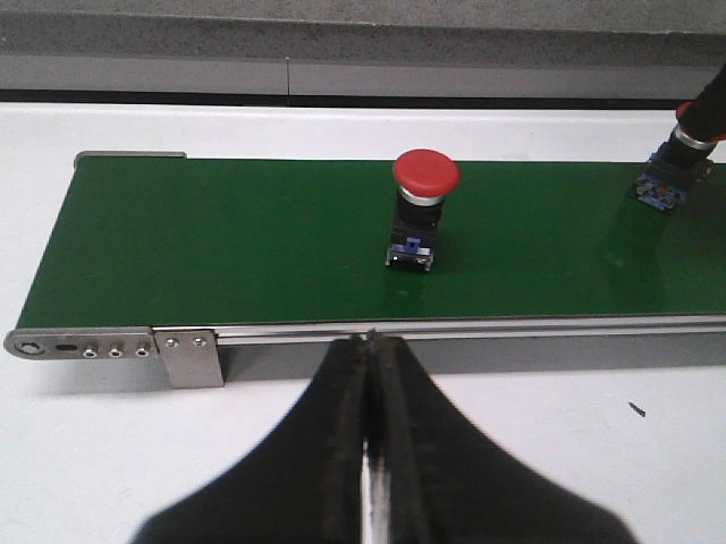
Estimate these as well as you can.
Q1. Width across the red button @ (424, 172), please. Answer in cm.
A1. 3.7 cm

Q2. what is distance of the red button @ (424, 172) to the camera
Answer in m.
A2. 0.311 m

